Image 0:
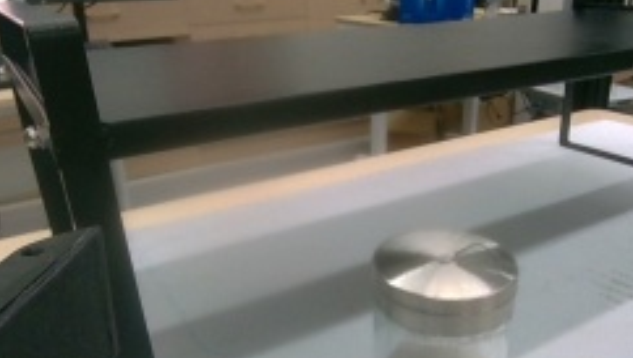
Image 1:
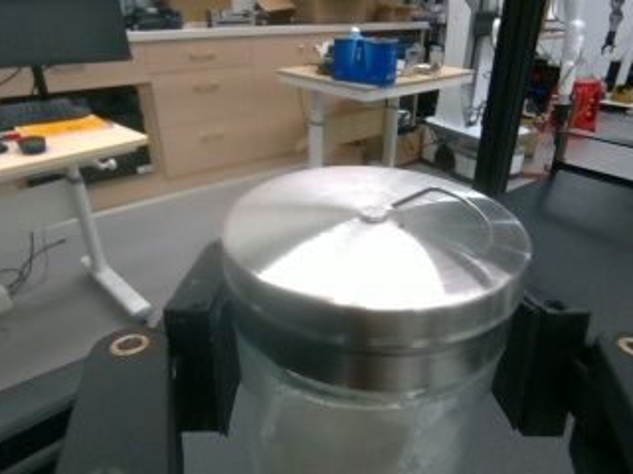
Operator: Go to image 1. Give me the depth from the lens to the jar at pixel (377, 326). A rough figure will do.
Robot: Estimated at 7 cm.
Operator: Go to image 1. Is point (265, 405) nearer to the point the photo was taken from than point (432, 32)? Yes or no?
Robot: yes
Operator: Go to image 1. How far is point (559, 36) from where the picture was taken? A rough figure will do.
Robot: Its depth is about 321 cm.
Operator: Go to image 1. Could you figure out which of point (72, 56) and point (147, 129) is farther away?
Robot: It's point (147, 129).
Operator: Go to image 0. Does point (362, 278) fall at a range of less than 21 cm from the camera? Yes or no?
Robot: no
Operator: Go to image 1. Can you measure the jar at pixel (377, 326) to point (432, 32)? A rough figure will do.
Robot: Roughly 336 cm in a straight line.
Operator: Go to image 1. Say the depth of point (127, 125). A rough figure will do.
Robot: It's 217 cm away.
